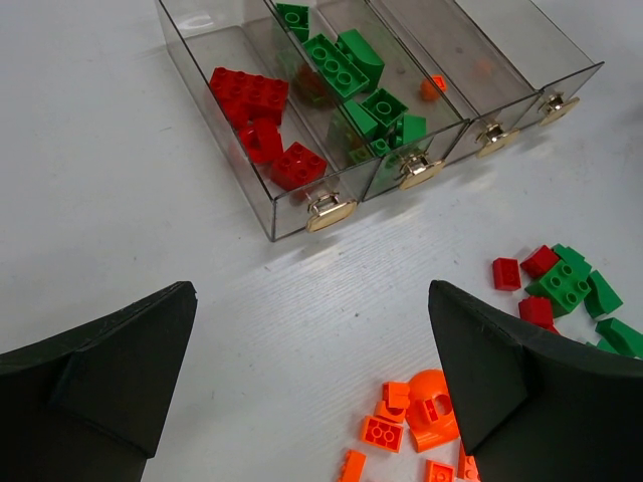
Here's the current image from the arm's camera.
the green brick seen at (561, 285) left or right of hand = Right
